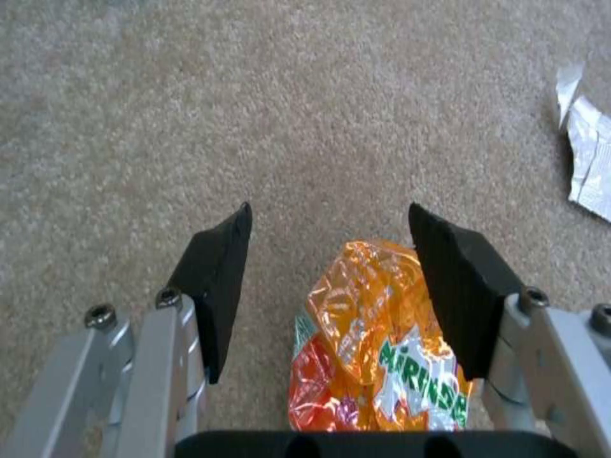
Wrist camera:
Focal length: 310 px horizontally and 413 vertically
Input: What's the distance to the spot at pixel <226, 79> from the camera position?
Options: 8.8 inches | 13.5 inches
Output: 8.8 inches
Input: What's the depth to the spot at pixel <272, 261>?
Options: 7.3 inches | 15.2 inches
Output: 7.3 inches
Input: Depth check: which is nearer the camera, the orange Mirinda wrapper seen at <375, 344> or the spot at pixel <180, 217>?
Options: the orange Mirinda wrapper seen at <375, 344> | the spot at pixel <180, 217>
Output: the orange Mirinda wrapper seen at <375, 344>
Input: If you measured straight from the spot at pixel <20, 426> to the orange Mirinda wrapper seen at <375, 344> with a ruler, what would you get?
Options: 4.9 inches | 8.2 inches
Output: 4.9 inches
